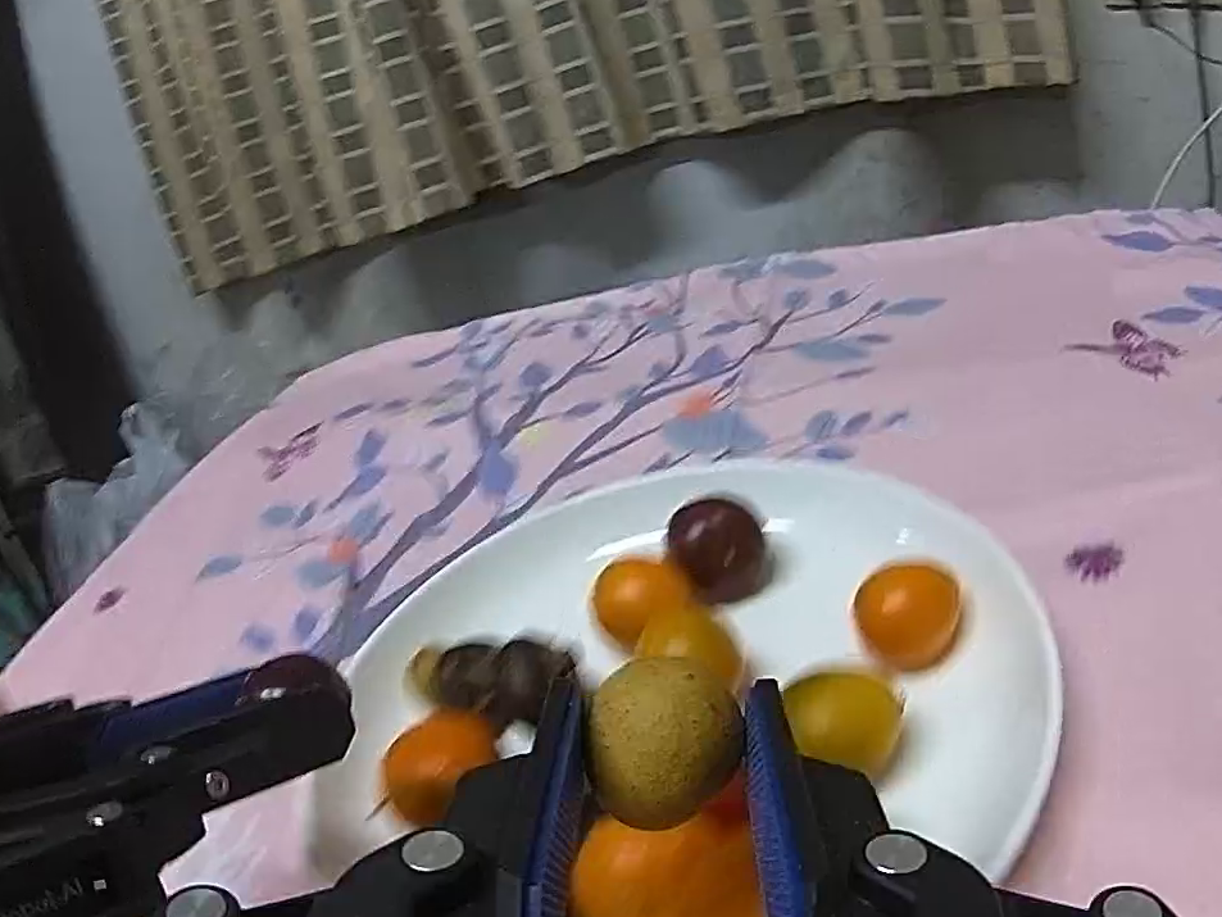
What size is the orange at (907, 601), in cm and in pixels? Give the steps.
Actual span ≈ 3.6 cm
Endpoints: (907, 563), (907, 670)
Span in the image = 670 − 563 = 107 px
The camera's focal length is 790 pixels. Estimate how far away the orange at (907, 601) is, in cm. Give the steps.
Distance = focal length × actual span / span in the image = 790 × 3.6 / 107 = 26.6 cm
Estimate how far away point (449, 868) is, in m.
0.075
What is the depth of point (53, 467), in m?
1.354
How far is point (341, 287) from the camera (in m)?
1.234
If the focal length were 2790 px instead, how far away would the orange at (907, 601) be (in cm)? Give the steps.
Distance = focal length × actual span / span in the image = 2790 × 3.6 / 107 = 93.9 cm
